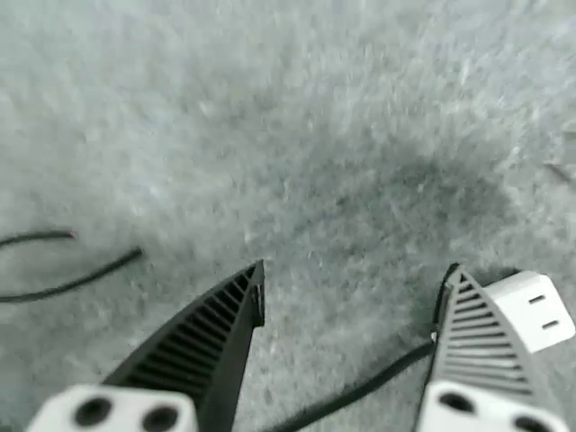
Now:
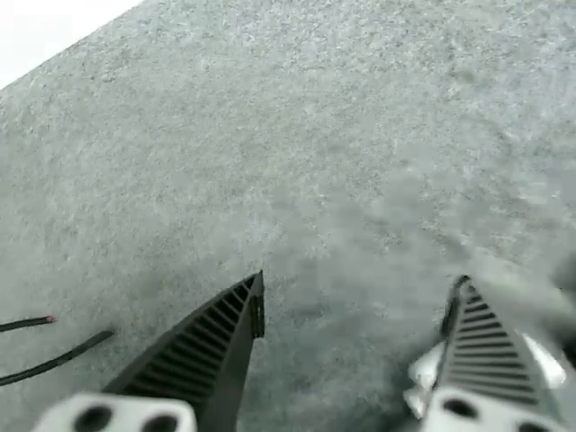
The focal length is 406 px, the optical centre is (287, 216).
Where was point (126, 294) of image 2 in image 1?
[151, 217]
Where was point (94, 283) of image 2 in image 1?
[117, 203]
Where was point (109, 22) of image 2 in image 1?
out of view
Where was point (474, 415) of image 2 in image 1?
on the gripper
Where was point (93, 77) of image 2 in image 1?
out of view
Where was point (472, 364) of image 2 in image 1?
on the gripper
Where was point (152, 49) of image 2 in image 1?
out of view
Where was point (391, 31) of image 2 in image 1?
out of view
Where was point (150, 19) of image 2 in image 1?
out of view
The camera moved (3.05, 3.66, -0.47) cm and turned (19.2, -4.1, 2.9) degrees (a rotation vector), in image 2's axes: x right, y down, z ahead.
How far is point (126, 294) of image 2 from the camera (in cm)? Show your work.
Match in image 1: (151, 217)
Lens distortion: small
With the camera's turn undone = (151, 217) rotated by (-19.2, 4.1, -2.9) degrees = (179, 364)
Shift in y = 364 - 294 = 70 px
Pixels from centre = 364 - 216 = 148 px
Depth = (focal length * move down - pixels from centre * move ahead) / shift = (406 * 3.66 - 148 * (-0.47)) / 70 = (1485.96 - (-69.56)) / 70 = 1555.52 / 70 = 22.2 cm
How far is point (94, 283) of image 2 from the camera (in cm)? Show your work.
Match in image 1: (117, 203)
Lens distortion: small
With the camera's turn undone = (117, 203) rotated by (-19.2, 4.1, -2.9) degrees = (146, 350)
Shift in y = 350 - 283 = 67 px
Pixels from centre = 350 - 216 = 134 px
Depth = (focal length * move down - pixels from centre * move ahead) / shift = (406 * 3.66 - 134 * (-0.47)) / 67 = (1485.96 - (-62.98)) / 67 = 1548.94 / 67 = 23.1 cm
